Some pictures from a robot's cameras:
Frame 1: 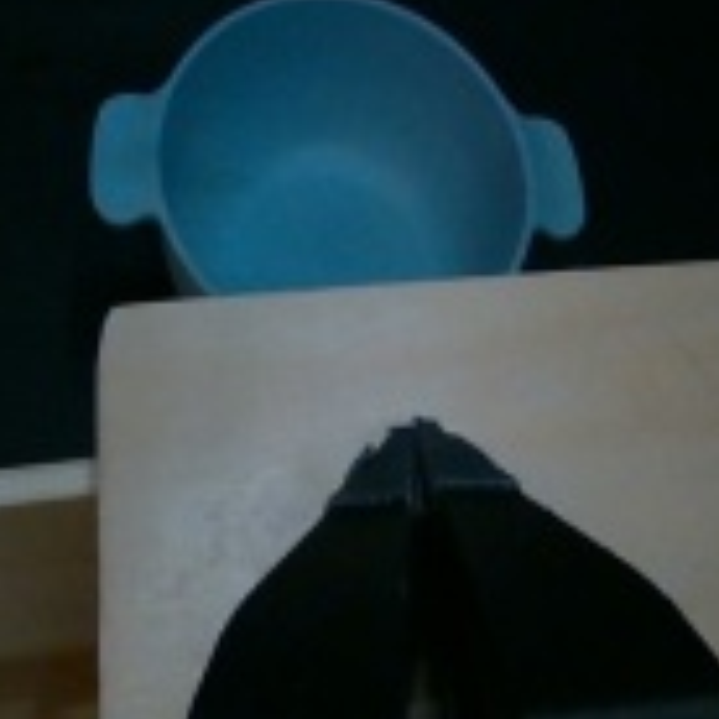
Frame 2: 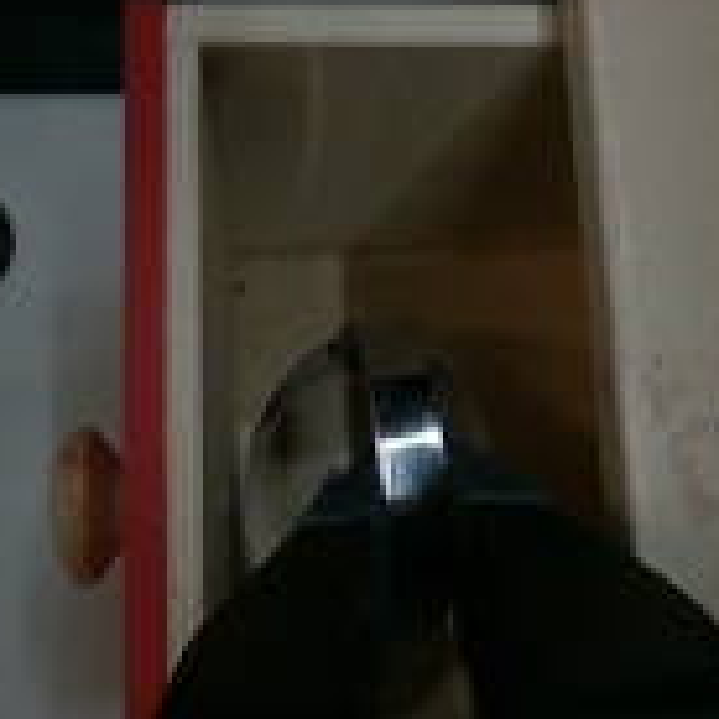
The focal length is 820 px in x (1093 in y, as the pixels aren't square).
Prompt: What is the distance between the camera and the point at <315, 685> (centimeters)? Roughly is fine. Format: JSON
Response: {"estimate_cm": 8}

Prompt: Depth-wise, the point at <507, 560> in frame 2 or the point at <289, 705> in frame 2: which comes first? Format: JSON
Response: {"estimate": "point at <289, 705> in frame 2"}

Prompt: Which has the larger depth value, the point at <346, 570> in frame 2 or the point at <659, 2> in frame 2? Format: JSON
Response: {"estimate": "point at <659, 2> in frame 2"}

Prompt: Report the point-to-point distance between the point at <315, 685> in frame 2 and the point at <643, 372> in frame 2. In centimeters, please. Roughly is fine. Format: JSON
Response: {"estimate_cm": 6}

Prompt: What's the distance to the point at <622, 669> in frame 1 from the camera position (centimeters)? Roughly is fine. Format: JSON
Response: {"estimate_cm": 8}

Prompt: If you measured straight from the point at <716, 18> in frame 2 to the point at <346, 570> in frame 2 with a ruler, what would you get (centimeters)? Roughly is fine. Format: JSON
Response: {"estimate_cm": 9}

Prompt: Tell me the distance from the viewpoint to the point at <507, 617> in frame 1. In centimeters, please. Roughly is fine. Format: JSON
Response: {"estimate_cm": 9}

